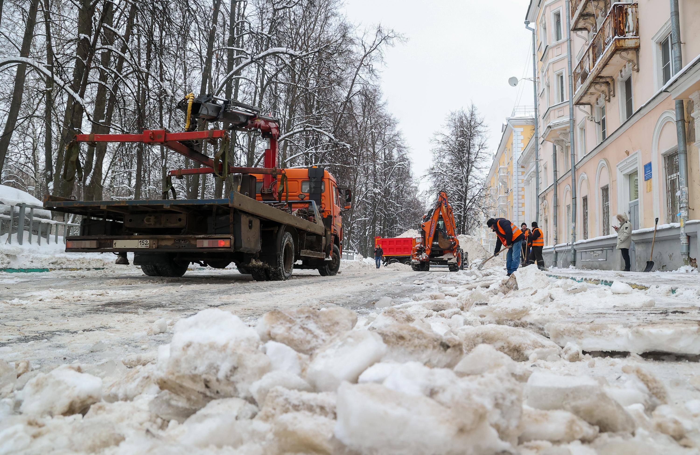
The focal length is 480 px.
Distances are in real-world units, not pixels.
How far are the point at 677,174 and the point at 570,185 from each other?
9673 mm

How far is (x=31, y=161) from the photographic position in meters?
21.1

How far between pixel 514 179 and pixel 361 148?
789 inches

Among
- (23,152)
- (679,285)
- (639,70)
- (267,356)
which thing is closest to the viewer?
(267,356)

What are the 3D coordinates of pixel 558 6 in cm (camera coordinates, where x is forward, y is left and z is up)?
(2355, -1010, 1075)

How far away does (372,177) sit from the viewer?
34.2 meters

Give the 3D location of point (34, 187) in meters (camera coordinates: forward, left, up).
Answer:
(31.45, 20.49, 2.58)

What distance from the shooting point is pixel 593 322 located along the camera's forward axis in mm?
2453

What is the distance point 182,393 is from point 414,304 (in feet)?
9.11

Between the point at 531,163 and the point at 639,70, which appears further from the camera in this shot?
the point at 531,163

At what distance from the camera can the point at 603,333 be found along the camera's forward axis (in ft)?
7.13

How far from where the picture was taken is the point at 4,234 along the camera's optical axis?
10789 millimetres

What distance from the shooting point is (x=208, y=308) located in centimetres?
426

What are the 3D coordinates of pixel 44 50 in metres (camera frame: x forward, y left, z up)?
(12.12, 7.64, 4.42)

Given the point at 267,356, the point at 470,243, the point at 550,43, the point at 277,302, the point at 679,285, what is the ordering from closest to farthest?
the point at 267,356
the point at 277,302
the point at 679,285
the point at 550,43
the point at 470,243

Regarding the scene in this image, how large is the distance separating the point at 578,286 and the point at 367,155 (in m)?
23.2

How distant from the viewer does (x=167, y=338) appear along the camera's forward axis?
276 cm

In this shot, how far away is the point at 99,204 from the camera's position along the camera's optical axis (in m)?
6.97

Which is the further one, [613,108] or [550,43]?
[550,43]

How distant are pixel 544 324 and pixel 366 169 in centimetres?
2898

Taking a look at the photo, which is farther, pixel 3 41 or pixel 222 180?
pixel 3 41

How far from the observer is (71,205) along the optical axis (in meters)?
7.20

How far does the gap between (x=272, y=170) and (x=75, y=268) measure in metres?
5.24
